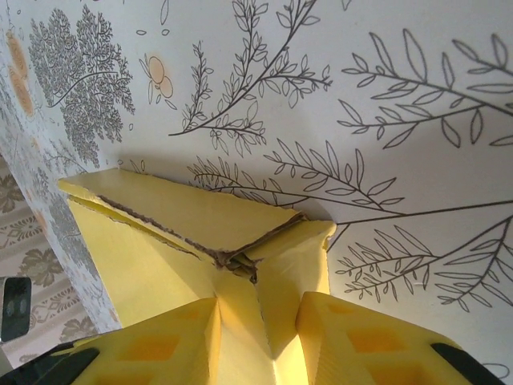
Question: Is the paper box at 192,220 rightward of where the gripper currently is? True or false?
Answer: False.

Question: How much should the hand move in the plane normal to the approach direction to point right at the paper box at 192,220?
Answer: 0.022 m to the left and 0.022 m up.

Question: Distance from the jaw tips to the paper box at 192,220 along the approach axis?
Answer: 0.017 m.

